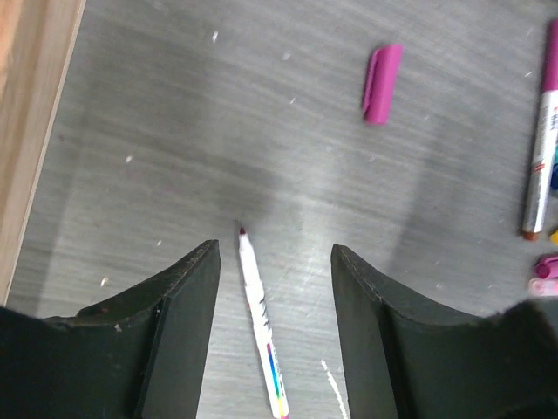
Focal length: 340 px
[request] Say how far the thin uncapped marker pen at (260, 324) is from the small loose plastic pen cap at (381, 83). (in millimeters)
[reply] 153mm
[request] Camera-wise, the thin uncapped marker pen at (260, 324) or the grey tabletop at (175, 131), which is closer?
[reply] the grey tabletop
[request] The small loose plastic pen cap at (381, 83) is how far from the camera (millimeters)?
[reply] 182mm
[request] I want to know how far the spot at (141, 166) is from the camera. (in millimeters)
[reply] 169mm
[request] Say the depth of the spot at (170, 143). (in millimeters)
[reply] 170mm
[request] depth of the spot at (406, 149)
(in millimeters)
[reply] 205mm
